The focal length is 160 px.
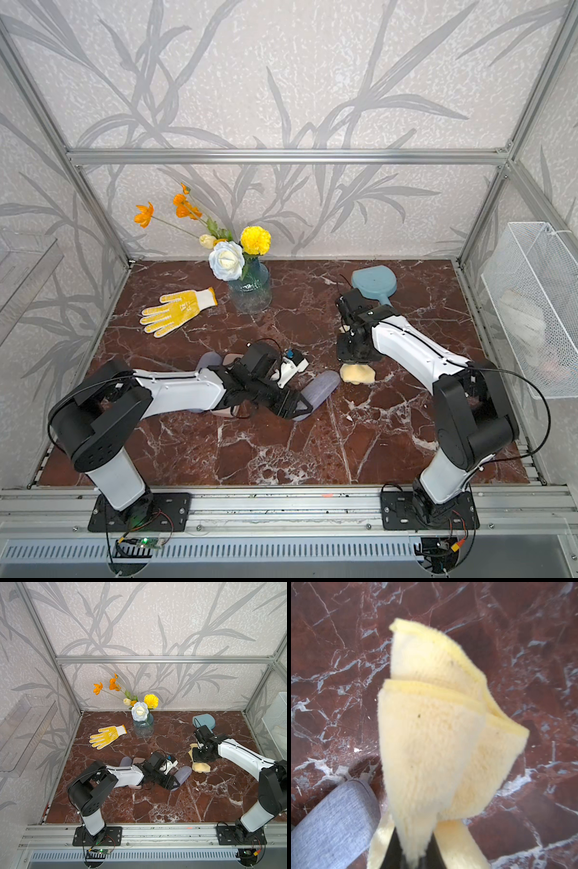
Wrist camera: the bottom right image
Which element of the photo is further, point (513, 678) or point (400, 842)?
point (513, 678)

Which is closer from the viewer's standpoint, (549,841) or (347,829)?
(347,829)

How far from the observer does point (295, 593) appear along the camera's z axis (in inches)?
5.40

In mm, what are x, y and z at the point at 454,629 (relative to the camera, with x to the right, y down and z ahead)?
(17, -84, 154)

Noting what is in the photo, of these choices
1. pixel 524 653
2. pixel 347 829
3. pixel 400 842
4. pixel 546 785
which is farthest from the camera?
pixel 546 785

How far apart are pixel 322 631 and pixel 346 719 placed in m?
0.084

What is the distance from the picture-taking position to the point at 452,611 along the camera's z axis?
0.498ft

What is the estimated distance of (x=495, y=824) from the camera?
0.190 m

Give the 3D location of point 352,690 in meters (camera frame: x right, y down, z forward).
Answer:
(-0.085, -0.034, 0.155)

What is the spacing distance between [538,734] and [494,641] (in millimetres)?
96

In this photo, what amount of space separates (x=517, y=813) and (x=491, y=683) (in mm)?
134

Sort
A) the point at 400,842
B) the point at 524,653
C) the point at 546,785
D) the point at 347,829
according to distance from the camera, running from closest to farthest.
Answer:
the point at 400,842
the point at 347,829
the point at 524,653
the point at 546,785

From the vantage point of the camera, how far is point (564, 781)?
0.612 feet

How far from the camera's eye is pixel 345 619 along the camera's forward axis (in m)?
0.145

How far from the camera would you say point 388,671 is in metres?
0.155

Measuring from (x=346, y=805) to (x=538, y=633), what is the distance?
8.87 inches

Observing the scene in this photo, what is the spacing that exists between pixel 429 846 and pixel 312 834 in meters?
0.143

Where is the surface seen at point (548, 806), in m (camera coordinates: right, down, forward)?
(0.119, 0.080, 0.190)

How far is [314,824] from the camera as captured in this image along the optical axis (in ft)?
0.451

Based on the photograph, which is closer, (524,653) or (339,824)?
(339,824)

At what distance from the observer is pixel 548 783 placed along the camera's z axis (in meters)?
0.186

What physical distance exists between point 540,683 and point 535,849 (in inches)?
6.70

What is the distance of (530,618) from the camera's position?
0.519ft
